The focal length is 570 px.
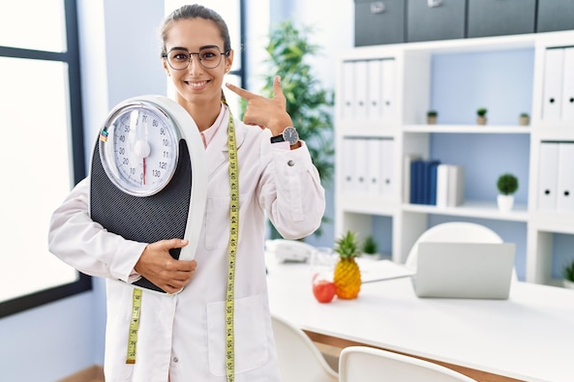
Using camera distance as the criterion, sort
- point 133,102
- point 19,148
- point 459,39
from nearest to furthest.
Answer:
point 133,102 → point 19,148 → point 459,39

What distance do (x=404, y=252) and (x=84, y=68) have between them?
2.09 meters

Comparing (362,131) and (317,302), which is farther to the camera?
(362,131)

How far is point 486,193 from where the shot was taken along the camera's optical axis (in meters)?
3.55

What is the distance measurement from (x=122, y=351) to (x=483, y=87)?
9.50 feet

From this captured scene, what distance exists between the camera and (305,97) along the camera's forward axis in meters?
3.74

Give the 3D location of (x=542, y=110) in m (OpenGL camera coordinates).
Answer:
(1.32, 0.42, -2.95)

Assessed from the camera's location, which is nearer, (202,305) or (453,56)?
(202,305)

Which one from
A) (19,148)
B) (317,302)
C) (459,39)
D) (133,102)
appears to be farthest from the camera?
(459,39)

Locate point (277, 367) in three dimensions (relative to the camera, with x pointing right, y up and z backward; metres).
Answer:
(-0.02, -0.41, -1.34)

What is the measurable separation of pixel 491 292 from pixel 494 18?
5.59 feet

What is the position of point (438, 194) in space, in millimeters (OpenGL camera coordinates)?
(896, -23, -3365)

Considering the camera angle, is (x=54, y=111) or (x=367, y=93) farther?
(x=367, y=93)

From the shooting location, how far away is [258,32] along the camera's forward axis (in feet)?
13.5

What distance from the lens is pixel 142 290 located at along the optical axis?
4.10 ft

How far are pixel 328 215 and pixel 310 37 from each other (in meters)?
1.29

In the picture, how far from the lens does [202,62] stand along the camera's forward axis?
48.9 inches

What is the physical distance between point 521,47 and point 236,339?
2759 mm

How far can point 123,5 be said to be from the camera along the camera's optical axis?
2631 millimetres

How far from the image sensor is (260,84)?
13.5 ft

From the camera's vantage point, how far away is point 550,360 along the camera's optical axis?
1569 mm

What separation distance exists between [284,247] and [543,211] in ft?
4.78

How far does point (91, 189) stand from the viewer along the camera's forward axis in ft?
4.15
